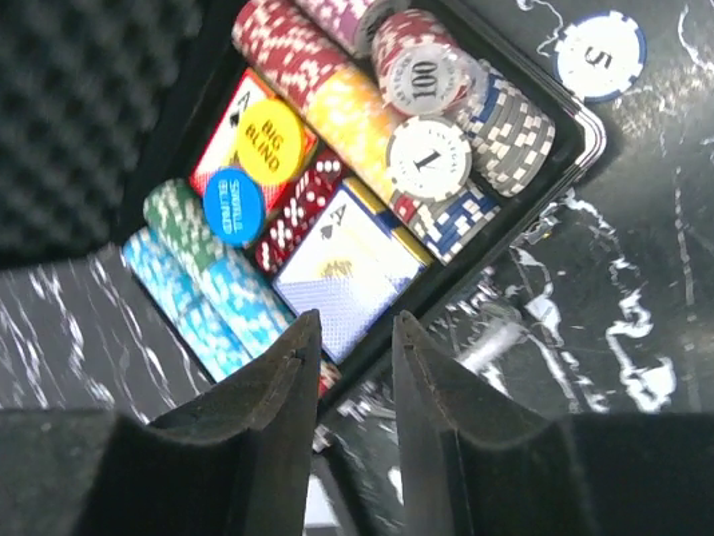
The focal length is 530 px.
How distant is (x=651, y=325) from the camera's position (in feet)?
0.823

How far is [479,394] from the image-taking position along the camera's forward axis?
8.8cm

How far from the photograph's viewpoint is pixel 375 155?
25.7 centimetres

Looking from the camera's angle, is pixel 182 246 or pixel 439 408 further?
pixel 182 246

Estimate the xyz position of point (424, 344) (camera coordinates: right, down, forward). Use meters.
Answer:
(0.015, 0.017, 0.116)

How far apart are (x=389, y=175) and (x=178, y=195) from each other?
0.176 metres

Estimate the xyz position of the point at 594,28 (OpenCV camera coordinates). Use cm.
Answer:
(10.9, -11.0, 23.5)

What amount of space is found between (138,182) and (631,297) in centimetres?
31.9

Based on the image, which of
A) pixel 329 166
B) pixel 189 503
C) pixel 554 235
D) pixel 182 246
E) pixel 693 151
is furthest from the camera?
pixel 182 246

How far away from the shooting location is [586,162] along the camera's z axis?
21.9 centimetres

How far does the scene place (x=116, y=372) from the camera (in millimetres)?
513

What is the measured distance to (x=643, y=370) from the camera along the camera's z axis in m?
0.257

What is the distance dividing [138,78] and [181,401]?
28.1cm

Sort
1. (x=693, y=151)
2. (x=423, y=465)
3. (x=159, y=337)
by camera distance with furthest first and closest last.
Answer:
(x=159, y=337) > (x=693, y=151) > (x=423, y=465)

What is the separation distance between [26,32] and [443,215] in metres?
0.219

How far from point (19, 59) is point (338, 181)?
6.78 inches

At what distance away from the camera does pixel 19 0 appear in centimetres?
23.5

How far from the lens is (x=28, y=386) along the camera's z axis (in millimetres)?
624

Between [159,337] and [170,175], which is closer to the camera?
[170,175]

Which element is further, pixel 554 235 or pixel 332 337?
pixel 332 337

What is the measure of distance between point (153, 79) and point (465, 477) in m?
0.332

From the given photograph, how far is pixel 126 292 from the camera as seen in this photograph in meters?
0.477

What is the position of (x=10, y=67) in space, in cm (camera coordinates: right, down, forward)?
(-17.2, -10.0, 25.6)
